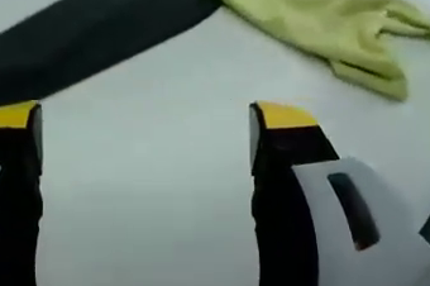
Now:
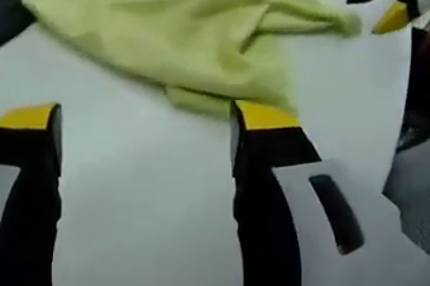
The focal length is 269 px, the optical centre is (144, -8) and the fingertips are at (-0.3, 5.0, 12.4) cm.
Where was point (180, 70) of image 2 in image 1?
[340, 54]
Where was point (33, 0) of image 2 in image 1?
out of view
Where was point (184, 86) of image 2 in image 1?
[344, 65]
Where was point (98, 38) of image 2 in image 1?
[282, 23]
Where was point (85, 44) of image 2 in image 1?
[271, 28]
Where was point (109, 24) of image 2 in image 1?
[286, 13]
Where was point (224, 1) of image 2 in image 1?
[358, 5]
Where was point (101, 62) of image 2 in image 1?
[286, 44]
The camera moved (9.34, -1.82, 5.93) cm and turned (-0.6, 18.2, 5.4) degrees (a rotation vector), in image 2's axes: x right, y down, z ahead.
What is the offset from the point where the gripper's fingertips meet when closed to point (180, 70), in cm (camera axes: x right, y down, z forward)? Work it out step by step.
In image 1: (340, 54)
Lens distortion: too large to triangulate
Depth ≈ 18.4 cm
Right of the camera ≈ 2.6 cm
Down from the camera ≈ 5.5 cm
From the fingertips = (right, down, depth) − fingertips = (2.6, 5.5, 18.4) − (-0.3, 5.0, 12.4) = (2.9, 0.5, 6.0) cm
Would the fingertips close on that exact spot? no
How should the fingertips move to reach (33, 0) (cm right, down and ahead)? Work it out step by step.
In image 1: out of view, so can't triangulate
Depth ≈ 23.9 cm
Right of the camera ≈ -10.5 cm
Down from the camera ≈ 0.7 cm
From the fingertips = (right, down, depth) − fingertips = (-10.5, 0.7, 23.9) − (-0.3, 5.0, 12.4) = (-10.2, -4.3, 11.5) cm
Would the fingertips close on that exact spot? no
